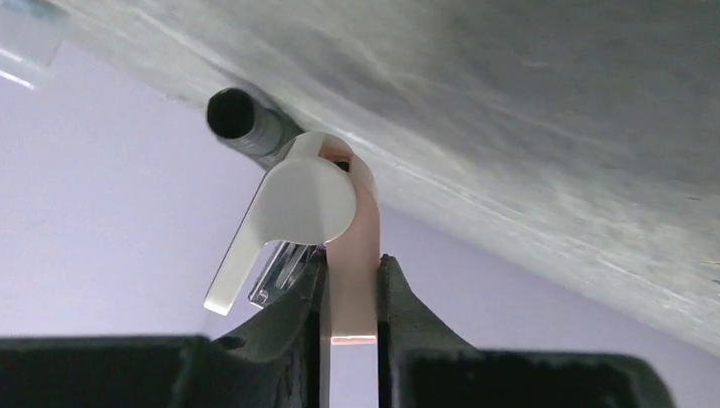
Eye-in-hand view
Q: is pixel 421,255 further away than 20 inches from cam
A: Yes
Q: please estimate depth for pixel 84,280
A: 59.0 centimeters
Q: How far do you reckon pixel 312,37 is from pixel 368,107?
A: 3.8 centimeters
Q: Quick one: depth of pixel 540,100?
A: 7.0 centimeters
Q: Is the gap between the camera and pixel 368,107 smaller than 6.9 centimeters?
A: No
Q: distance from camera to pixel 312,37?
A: 9.4 centimeters
